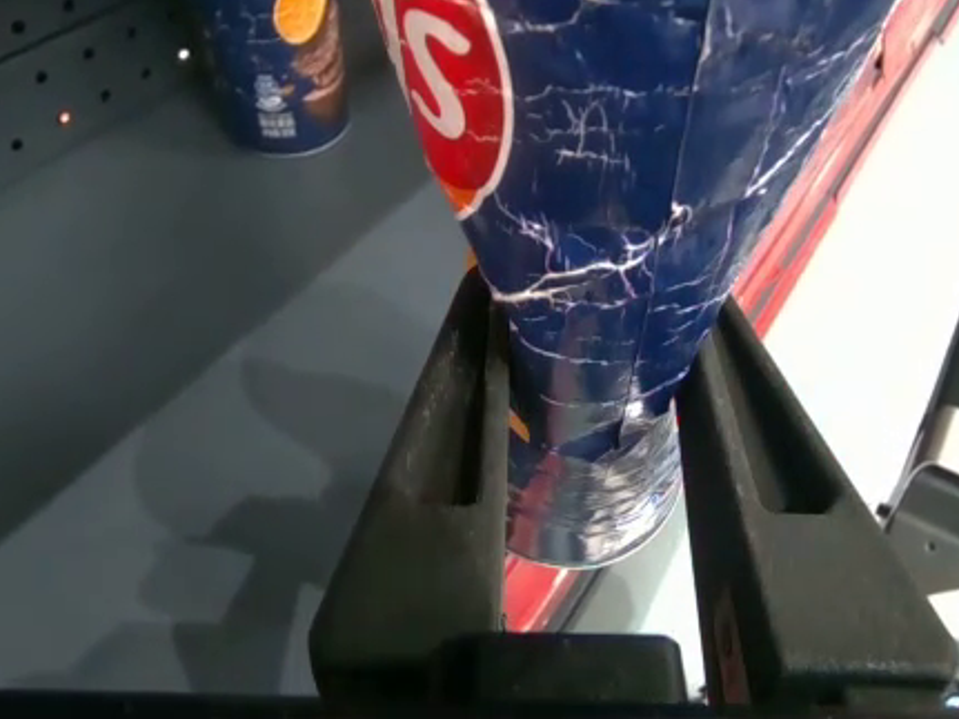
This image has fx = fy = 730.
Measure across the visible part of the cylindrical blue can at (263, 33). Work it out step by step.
Real size: about 5.9 cm
Opposite edges: (204, 40), (337, 25)
Size in pixels = sqrt((337 - 204)^2 + (40 - 25)^2) = 134 px
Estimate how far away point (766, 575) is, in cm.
7.1
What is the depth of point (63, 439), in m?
0.272
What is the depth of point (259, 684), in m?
0.236
